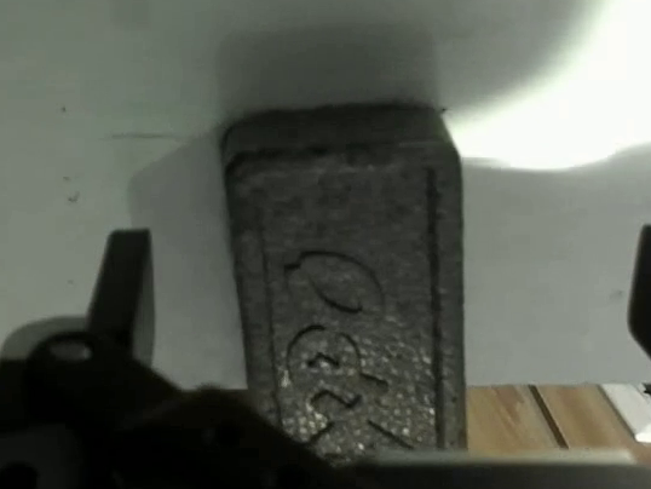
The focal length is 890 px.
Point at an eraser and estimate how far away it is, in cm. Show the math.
Position in the image: (355, 214)
Opposite edges: (237, 291), (462, 270)
Size in pixels = √((462 - 237)² + (291 - 270)²) = 226 px
Actual size ≈ 4.5 cm
Distance from the camera = focal length × actual size / size in pixels = 890 × 4.5 / 226 = 17.7 cm
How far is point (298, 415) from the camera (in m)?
0.19
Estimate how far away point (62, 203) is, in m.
0.22
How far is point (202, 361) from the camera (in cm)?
22.9
